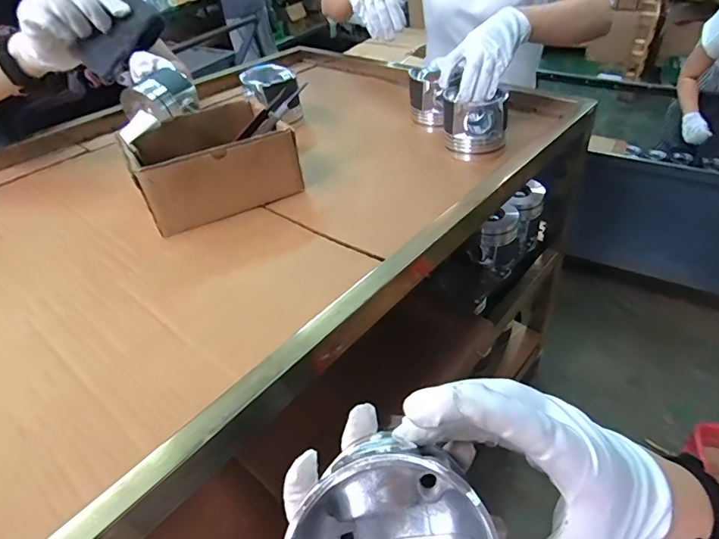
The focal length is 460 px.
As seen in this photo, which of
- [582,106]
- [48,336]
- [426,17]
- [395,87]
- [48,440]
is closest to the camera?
[48,440]

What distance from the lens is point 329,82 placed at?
39.44 inches

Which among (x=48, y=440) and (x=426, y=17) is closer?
(x=48, y=440)

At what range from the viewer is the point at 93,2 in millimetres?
539

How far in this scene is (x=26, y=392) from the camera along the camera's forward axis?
0.44 meters

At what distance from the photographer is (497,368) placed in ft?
3.40

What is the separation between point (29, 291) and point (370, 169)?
1.431 feet

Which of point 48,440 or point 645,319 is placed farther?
point 645,319

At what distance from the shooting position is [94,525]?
0.31 m

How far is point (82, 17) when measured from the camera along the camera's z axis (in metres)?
0.54

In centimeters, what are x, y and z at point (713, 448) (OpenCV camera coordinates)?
(106.9, 54.2, 128.3)

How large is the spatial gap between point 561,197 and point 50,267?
2.683 feet

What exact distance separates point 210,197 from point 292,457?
35.0cm

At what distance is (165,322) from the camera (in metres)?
0.48

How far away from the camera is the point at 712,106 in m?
1.96

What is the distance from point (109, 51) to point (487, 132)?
48.2cm

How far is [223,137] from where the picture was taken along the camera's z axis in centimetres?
70.7

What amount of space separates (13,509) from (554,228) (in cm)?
87.3

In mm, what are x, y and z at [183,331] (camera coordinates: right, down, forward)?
(-172, 62, 470)

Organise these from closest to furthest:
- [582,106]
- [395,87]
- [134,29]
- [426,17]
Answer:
[134,29]
[582,106]
[395,87]
[426,17]

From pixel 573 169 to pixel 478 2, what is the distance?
409 mm

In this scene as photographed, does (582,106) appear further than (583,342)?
No

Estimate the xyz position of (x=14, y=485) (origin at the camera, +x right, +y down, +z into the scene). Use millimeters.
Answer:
(-256, 162, 368)
